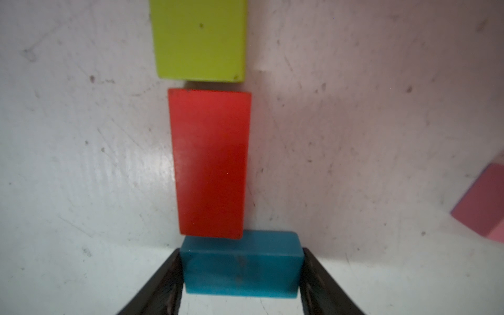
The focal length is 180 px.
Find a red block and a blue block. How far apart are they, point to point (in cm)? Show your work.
Red block: at (209, 115), depth ≈ 6.6 cm
Blue block: at (252, 266), depth ≈ 8.8 cm
Offset across the image ≈ 6.7 cm
Depth offset = 8.8 - 6.6 = 2.2 cm
Distance = √(offset across the image² + depth offset²) = √(6.7² + 2.2²) = 7.1 cm
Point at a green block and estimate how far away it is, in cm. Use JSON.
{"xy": [198, 29], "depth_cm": 5.7}
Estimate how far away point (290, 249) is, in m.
0.088
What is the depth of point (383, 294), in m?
0.112
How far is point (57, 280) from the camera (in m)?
0.118
